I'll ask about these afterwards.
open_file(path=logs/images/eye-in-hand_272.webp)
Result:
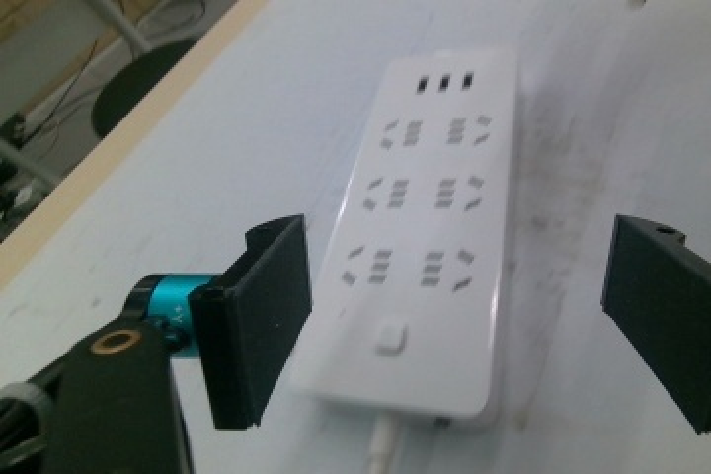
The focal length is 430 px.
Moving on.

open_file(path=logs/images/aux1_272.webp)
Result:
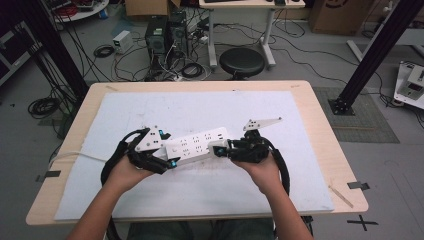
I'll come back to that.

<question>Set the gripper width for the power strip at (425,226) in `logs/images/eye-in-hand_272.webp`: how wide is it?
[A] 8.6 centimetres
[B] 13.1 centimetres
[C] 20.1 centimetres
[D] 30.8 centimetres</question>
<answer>A</answer>
